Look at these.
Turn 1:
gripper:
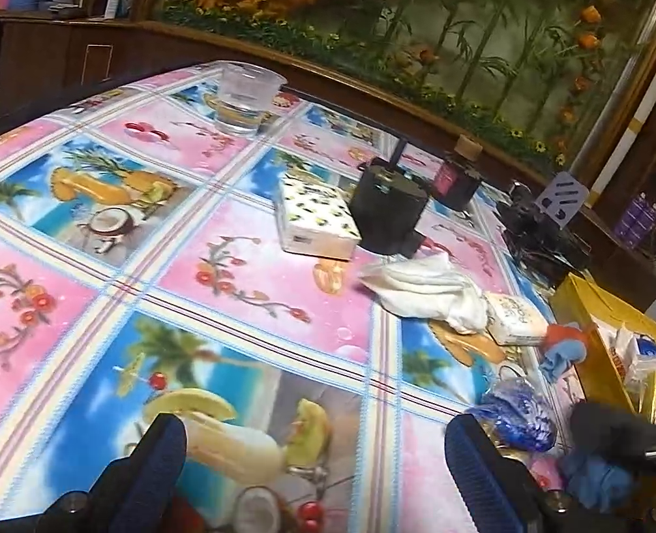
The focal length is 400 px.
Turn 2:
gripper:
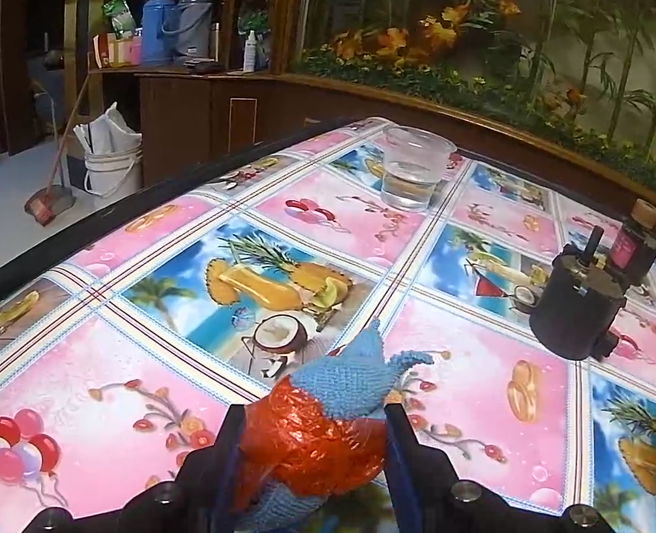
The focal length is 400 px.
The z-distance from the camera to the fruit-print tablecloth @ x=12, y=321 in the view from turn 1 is six inches.
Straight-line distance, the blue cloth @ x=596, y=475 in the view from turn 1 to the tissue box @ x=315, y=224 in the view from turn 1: ten inches.
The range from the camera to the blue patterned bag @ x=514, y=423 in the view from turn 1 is eight inches.
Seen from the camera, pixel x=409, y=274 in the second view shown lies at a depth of twelve inches.
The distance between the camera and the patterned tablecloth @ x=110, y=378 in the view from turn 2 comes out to seven inches.
